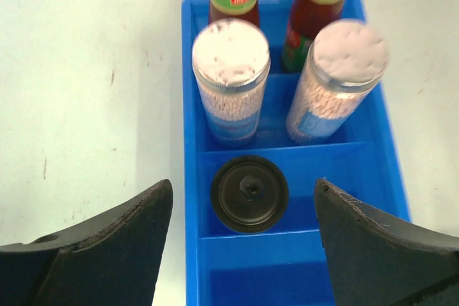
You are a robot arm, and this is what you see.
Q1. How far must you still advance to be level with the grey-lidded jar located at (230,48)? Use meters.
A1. 0.106 m.

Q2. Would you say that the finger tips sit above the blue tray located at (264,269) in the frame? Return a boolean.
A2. True.

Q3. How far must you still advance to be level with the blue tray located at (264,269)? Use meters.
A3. 0.012 m.

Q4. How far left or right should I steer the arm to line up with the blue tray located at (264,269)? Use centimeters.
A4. Right by 2.2 cm.

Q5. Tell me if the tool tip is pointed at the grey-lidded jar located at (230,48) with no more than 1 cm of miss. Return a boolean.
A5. False

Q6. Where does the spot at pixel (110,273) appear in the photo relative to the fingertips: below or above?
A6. Below.

